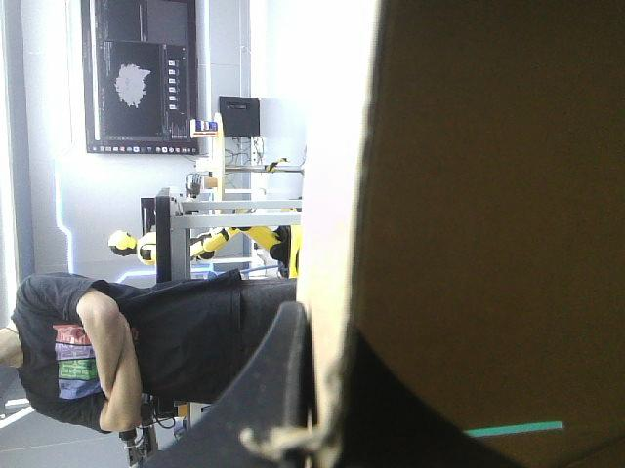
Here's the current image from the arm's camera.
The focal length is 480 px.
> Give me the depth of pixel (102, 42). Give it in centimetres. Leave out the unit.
450.7
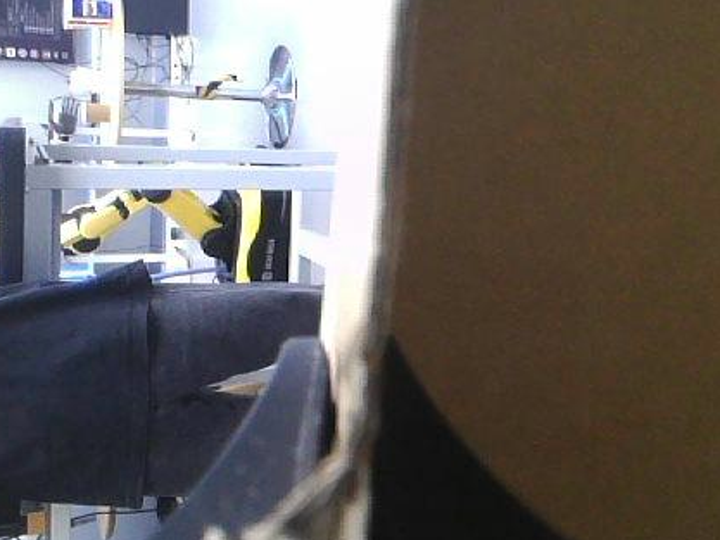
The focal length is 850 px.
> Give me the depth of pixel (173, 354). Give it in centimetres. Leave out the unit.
129.2
